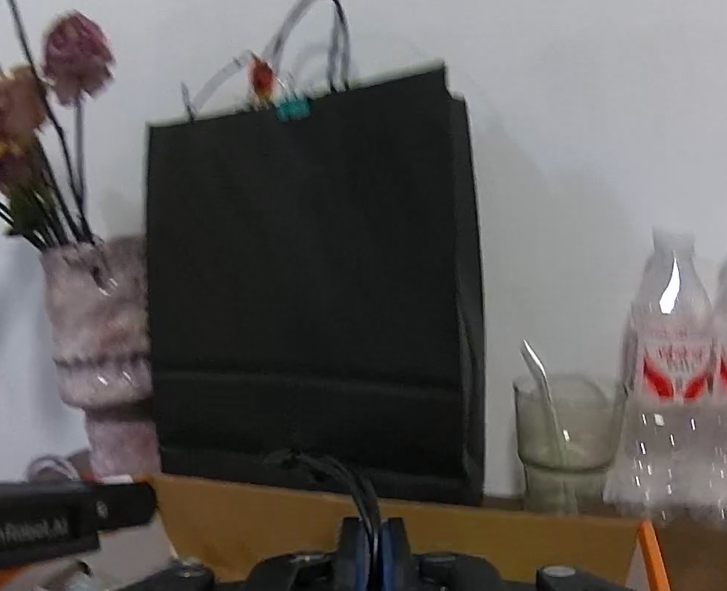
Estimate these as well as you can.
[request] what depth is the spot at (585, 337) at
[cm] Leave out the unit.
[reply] 42.3
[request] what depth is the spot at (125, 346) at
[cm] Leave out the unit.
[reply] 45.5
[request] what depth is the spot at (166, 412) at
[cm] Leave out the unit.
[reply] 42.7
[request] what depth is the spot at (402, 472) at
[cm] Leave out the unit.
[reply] 36.1
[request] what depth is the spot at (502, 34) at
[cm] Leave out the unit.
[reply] 41.2
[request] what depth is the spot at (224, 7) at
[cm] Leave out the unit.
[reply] 49.6
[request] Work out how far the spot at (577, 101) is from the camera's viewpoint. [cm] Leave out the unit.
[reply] 39.9
